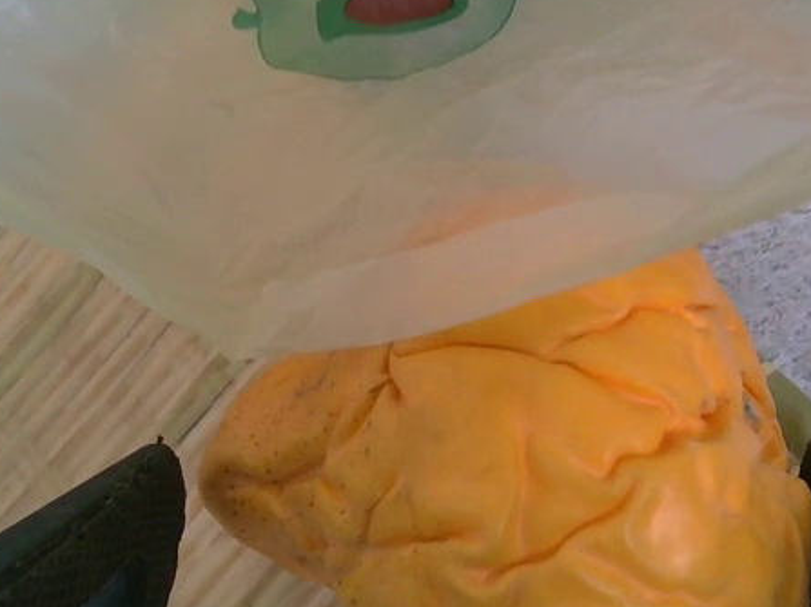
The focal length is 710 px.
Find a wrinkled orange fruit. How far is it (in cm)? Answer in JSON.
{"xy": [517, 488], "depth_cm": 6.0}
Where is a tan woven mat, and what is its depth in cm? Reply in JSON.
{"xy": [28, 361], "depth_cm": 13.9}
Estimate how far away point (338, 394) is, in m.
0.073
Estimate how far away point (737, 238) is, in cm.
12.9
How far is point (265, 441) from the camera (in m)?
0.082
